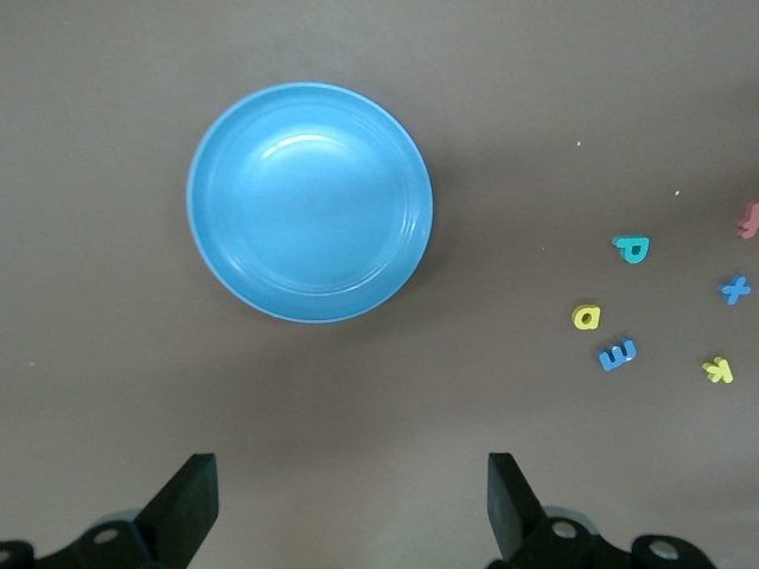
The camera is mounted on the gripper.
<question>What's the depth to the blue plate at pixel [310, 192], in centimetres? Digits only.</question>
<answer>38.6</answer>
<question>How should I move — left/right, up/down — so the gripper aims at the blue plate, in centimetres? Digits only. Positive means right and up.</question>
<answer>-5.1, 12.4</answer>
